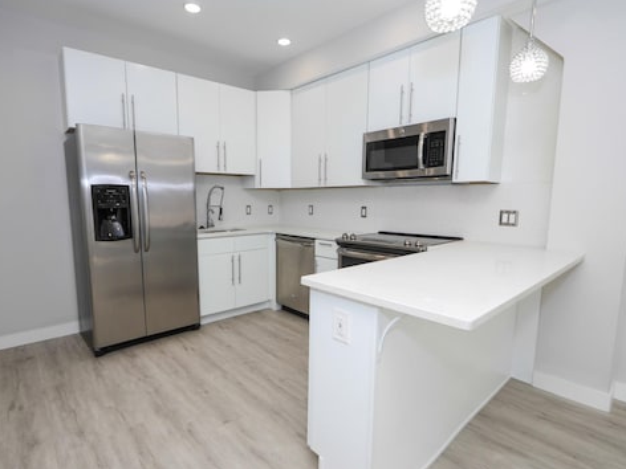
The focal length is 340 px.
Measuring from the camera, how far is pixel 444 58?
2581 mm

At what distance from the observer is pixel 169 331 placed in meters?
3.05

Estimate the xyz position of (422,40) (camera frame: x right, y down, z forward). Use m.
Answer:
(0.80, -1.46, 2.68)

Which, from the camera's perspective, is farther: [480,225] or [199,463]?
[480,225]

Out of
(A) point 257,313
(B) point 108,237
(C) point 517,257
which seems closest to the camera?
(C) point 517,257

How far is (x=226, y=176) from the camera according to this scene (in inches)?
156

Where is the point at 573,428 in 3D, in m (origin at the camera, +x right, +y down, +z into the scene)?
(1.43, 1.08, 2.05)

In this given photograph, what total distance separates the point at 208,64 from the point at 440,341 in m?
3.71

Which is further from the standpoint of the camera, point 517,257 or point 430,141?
point 430,141

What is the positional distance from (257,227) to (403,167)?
6.76ft

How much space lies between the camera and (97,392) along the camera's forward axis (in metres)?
2.10

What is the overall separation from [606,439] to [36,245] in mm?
4164

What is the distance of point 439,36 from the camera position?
8.55ft

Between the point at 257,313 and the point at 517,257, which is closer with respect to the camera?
the point at 517,257

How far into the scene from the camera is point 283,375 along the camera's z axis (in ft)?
7.99

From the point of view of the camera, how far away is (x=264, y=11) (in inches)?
108

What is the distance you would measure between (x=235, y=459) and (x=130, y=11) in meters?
3.27

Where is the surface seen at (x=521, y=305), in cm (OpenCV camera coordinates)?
(141, 49, 251)

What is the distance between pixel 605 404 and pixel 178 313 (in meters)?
3.11

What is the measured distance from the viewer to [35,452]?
5.16 ft

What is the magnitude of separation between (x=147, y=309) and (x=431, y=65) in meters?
3.00

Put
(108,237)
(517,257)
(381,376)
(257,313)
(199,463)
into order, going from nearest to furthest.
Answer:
1. (381,376)
2. (199,463)
3. (517,257)
4. (108,237)
5. (257,313)

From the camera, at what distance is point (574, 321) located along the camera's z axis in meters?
2.33
